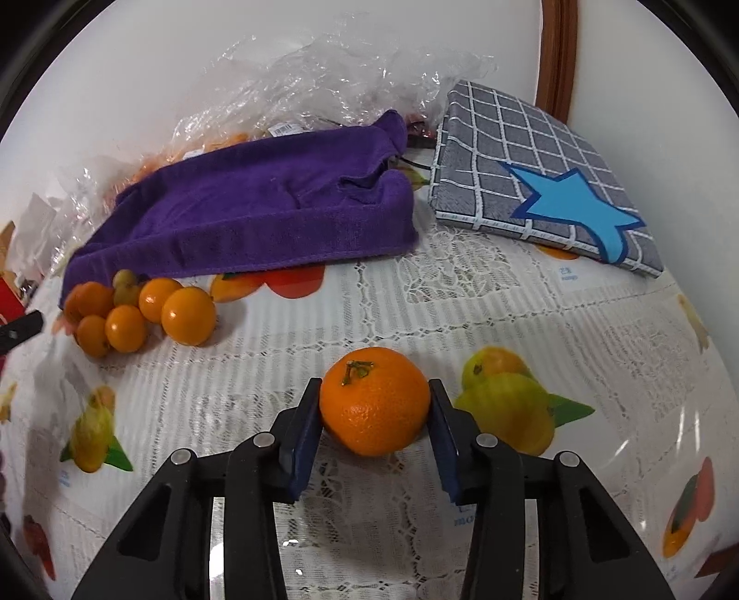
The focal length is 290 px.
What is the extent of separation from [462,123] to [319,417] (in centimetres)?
32.0

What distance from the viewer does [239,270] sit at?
17.7cm

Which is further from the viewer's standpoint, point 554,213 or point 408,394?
point 554,213

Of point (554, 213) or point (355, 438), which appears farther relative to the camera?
point (554, 213)

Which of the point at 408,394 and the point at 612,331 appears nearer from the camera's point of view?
the point at 408,394

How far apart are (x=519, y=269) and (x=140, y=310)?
0.847 ft

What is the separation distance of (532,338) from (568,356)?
0.026m

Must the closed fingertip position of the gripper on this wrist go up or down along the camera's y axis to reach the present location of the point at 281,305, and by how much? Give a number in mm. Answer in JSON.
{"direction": "up", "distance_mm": 41}

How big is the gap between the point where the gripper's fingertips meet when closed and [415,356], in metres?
0.027

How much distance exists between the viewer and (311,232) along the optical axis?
0.166 metres

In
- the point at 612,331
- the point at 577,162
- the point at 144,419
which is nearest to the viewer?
the point at 144,419

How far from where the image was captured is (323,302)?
16.4 centimetres

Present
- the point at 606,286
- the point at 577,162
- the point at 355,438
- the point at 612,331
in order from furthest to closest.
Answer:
the point at 577,162 → the point at 606,286 → the point at 612,331 → the point at 355,438

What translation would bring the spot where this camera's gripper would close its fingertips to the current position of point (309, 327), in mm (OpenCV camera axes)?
(-37, -29, 24)

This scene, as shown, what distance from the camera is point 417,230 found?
206 mm

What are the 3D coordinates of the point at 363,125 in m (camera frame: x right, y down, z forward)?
(-0.016, -0.249, 0.316)

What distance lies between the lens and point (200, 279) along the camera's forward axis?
181 mm

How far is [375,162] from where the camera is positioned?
0.720 feet

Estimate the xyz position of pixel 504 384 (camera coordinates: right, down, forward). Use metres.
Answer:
(0.064, 0.035, 0.128)

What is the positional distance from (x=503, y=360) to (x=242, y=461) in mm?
128

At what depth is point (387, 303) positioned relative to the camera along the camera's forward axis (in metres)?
0.162

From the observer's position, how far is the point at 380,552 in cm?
8.0

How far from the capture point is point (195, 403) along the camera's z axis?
12.3 centimetres

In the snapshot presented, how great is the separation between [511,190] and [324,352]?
8.08 inches

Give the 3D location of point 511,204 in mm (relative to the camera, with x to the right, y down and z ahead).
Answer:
(106, -86, 192)

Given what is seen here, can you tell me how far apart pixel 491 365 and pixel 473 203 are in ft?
0.399

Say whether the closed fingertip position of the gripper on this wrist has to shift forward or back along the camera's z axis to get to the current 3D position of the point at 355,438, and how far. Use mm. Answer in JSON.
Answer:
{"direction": "back", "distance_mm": 40}
